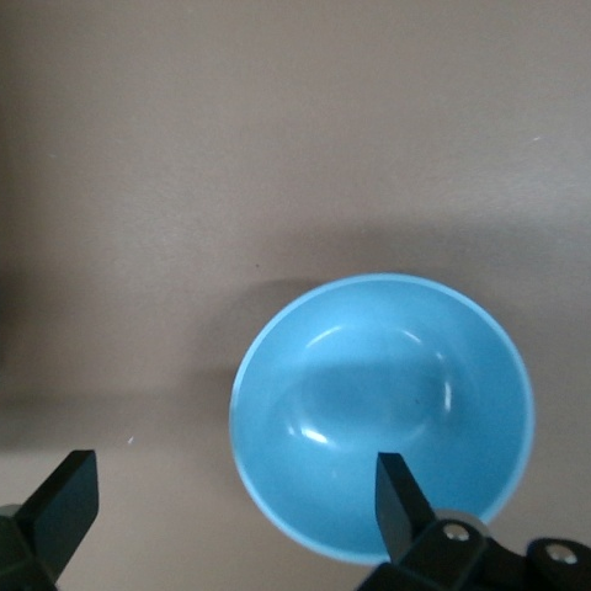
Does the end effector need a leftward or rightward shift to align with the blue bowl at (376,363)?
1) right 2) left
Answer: 1
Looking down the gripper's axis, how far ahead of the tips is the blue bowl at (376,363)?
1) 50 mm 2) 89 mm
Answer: 2
